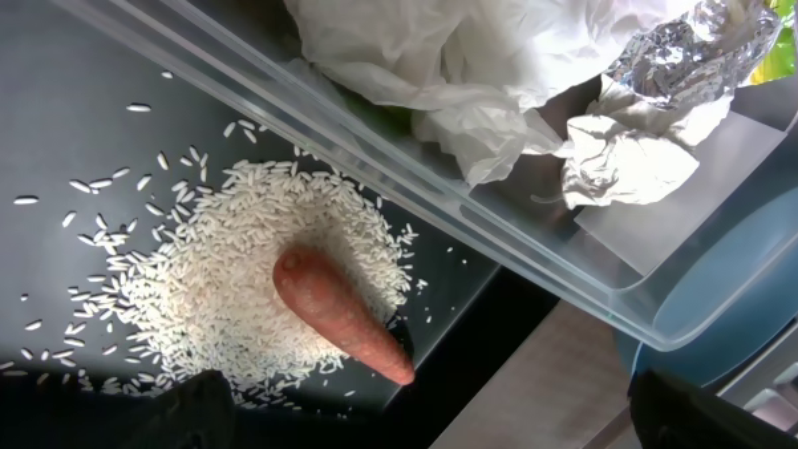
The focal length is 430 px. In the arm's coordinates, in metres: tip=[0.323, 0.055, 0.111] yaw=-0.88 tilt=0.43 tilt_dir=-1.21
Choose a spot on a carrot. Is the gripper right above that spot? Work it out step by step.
Carrot: at (316, 292)
Spot straight below the gripper: (317, 175)
Error right in the image ≈ -0.011 m
Error up in the image ≈ -0.039 m
Image right, in the arm's axes = (cos(yaw), sin(yaw)) = (cos(-0.88), sin(-0.88)) = (0.637, -0.771)
Image up, in the arm's axes = (-sin(yaw), cos(yaw)) = (0.771, 0.637)
Move = error right × image right + error up × image up = -0.011 × (0.637, -0.771) + (-0.039) × (0.771, 0.637) = (-0.037, -0.016) m
Goal = tip + move = (0.323, 0.055) + (-0.037, -0.016) = (0.286, 0.039) m
Length of the move = √((-0.037)² + (-0.016)²) = 0.040 m
Lined up (within 0.02 m)? 0.040 ≥ 0.02, so no
